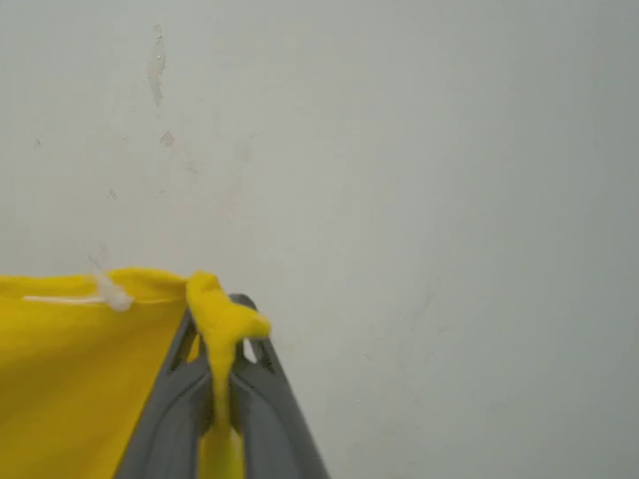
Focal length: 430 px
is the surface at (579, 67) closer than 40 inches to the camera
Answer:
Yes
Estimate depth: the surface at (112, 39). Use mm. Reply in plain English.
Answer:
In this image, the depth of the surface at (112, 39) is roughly 478 millimetres.
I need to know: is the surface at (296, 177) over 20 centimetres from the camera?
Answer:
Yes
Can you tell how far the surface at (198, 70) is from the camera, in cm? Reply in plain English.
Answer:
The camera sees the surface at (198, 70) at a depth of 47.6 centimetres.
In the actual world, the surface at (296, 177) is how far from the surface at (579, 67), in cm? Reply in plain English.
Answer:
The direct distance between the surface at (296, 177) and the surface at (579, 67) works out to 28.5 centimetres.
